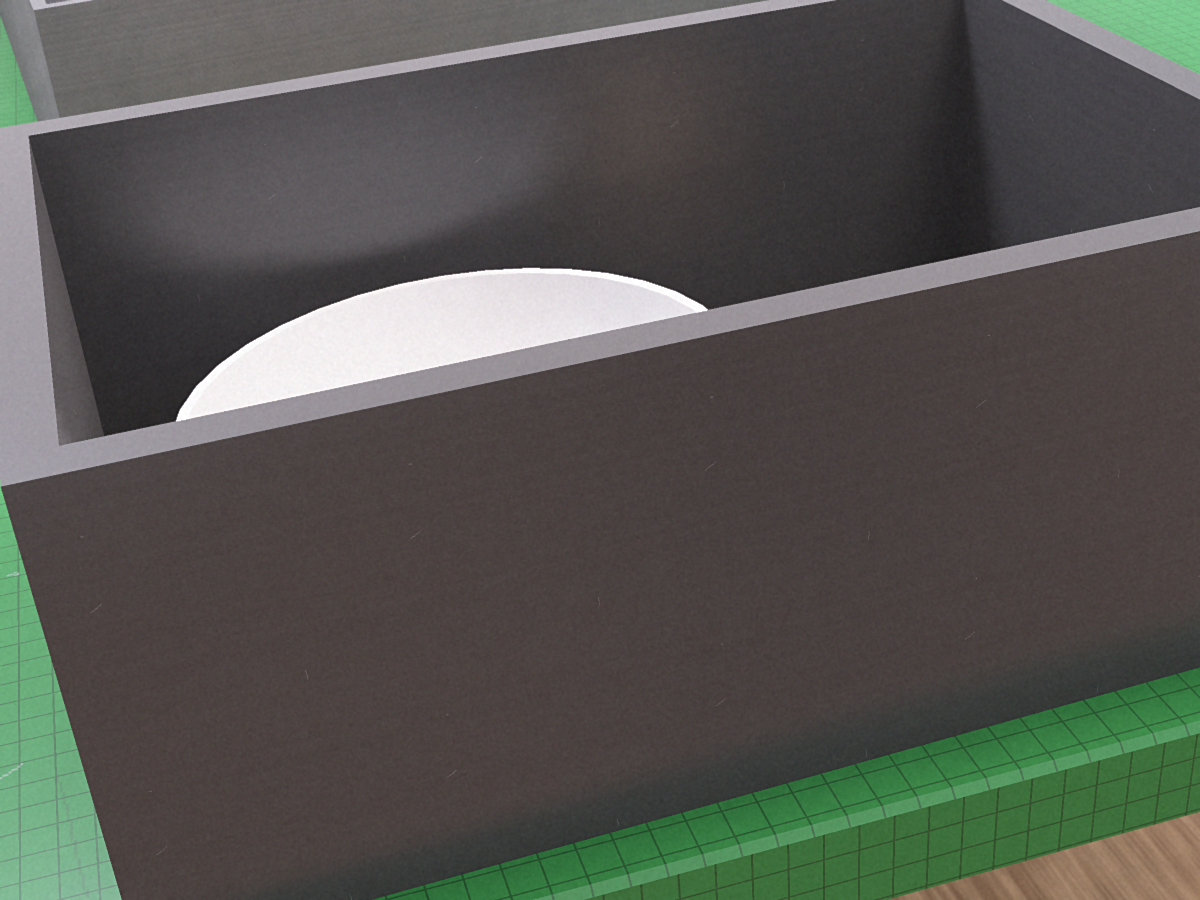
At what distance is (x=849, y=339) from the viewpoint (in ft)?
1.129

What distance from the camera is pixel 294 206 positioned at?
49.4cm

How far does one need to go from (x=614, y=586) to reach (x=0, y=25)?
2.551 feet

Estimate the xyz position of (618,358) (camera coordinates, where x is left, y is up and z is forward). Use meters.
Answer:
(-0.004, 0.018, 0.329)

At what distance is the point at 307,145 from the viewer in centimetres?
48.7

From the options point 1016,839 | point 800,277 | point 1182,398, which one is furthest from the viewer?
point 800,277

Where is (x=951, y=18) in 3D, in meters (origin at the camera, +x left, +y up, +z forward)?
(-0.109, 0.134, 0.532)

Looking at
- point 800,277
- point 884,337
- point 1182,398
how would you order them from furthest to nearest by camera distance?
point 800,277, point 1182,398, point 884,337

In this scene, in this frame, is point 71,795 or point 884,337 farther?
point 71,795

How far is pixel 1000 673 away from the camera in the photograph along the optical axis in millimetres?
403

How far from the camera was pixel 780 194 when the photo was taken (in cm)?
54.2

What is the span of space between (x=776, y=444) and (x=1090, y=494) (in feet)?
0.269

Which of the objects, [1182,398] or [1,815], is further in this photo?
[1,815]

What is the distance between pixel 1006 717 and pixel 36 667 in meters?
0.252

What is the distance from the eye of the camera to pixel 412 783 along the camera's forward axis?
0.363 metres

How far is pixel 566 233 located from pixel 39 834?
0.234 metres

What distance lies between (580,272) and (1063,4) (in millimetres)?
498

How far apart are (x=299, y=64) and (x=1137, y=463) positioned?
0.351 meters

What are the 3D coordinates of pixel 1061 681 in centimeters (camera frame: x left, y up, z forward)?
(-11.1, -5.5, 41.1)

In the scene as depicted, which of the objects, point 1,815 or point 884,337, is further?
point 1,815

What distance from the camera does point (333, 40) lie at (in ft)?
2.007

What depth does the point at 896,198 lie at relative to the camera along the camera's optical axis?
1.825 ft

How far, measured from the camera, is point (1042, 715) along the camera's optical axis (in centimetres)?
41.2
